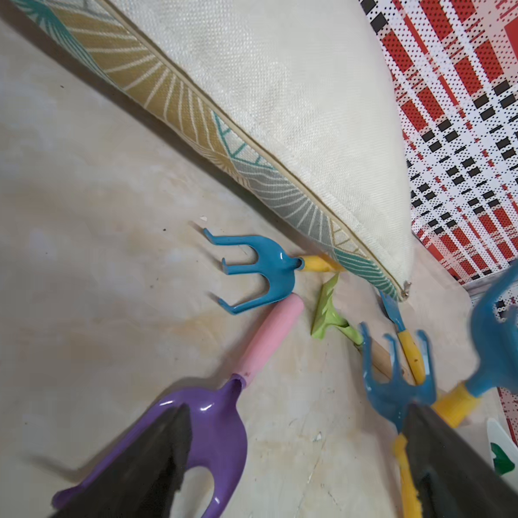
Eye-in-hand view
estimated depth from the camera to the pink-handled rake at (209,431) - 7.7 inches
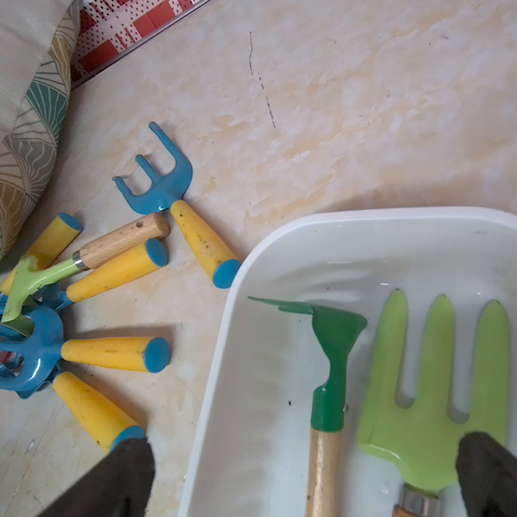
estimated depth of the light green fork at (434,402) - 7.1 inches
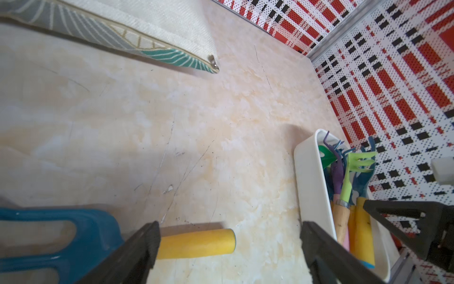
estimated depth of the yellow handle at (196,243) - 6.8 inches
